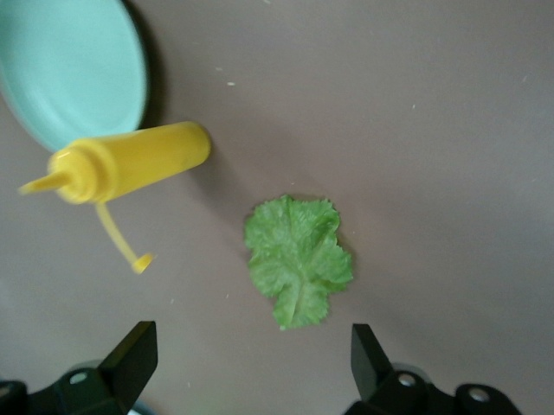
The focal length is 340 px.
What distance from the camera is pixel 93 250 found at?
468 millimetres

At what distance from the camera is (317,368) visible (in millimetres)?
407

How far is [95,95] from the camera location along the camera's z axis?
371 millimetres

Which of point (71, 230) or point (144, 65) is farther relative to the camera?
point (71, 230)

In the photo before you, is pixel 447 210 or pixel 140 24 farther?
pixel 140 24

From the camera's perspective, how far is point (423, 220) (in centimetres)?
30.7

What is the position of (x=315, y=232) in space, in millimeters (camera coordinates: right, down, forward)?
(36, 23, 335)

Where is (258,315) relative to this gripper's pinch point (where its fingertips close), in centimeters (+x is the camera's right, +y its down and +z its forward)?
(-1.5, 7.0, 24.5)

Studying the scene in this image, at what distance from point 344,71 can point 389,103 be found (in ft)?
0.153

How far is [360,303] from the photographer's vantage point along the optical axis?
358 mm

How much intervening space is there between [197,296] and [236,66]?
28.3 centimetres

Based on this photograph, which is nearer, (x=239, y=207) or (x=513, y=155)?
(x=513, y=155)

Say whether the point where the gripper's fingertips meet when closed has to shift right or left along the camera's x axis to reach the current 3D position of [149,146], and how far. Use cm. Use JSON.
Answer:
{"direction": "left", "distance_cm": 9.5}

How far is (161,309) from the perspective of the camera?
463mm

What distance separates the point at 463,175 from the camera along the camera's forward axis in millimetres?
284

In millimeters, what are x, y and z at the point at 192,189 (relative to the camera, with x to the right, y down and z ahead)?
(-98, -22, 379)

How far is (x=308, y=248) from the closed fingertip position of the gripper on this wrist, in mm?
186

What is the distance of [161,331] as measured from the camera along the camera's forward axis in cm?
47.9

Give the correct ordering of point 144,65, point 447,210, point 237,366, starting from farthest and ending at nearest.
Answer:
point 237,366, point 144,65, point 447,210

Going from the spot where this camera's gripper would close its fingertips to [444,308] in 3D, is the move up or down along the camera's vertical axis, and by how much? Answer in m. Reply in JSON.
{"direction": "down", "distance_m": 0.039}

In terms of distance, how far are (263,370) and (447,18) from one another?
42.9 cm

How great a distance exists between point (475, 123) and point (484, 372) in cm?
25.2

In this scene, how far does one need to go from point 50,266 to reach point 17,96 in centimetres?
25.8

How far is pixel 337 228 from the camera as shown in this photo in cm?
33.6

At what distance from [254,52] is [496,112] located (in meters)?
0.210

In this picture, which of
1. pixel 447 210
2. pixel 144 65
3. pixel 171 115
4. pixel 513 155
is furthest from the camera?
pixel 171 115

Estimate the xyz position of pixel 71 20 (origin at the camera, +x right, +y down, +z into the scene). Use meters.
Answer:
(-0.219, -0.199, 0.350)
